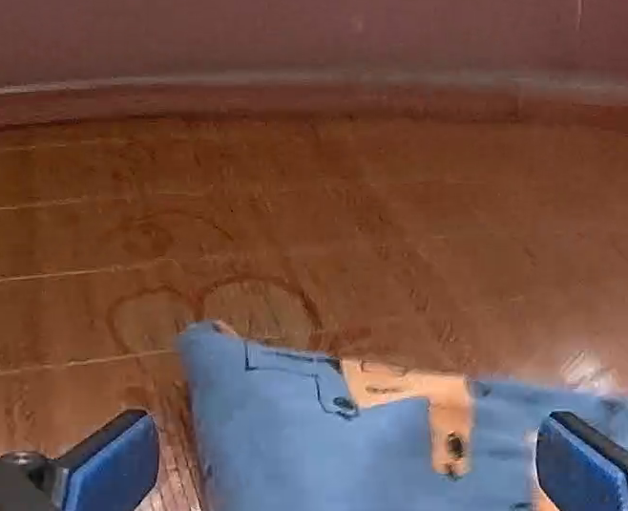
Estimate depth: the spot at pixel [370, 63]. (Unit: metres) Tell me briefly.
=> The estimated depth of the spot at pixel [370, 63] from the camera is 0.58 m.
Estimate depth: the spot at pixel [45, 473]. (Unit: metres) Tell me briefly.
=> The estimated depth of the spot at pixel [45, 473] from the camera is 0.10 m.
Estimate depth: the spot at pixel [139, 240]. (Unit: metres) Tell me briefly.
=> The estimated depth of the spot at pixel [139, 240] from the camera is 0.33 m.
Estimate depth: the spot at pixel [105, 83]. (Unit: metres) Tell me briefly.
=> The estimated depth of the spot at pixel [105, 83] from the camera is 0.49 m.
